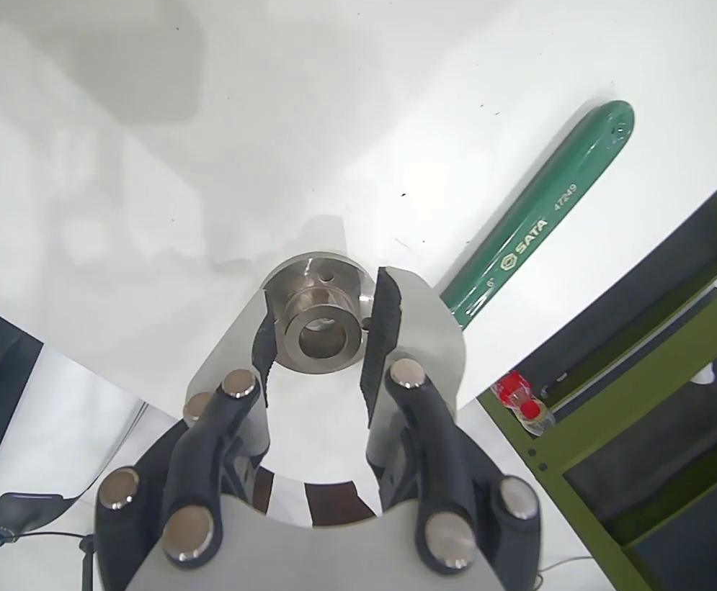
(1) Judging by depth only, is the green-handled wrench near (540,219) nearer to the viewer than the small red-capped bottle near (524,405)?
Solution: Yes
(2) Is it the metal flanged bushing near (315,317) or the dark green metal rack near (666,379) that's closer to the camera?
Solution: metal flanged bushing
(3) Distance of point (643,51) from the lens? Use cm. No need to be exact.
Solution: 14
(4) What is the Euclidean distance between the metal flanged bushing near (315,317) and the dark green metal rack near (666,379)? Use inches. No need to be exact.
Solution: 22
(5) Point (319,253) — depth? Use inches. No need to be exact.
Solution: 5
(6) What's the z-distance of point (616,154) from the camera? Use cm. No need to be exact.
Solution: 14
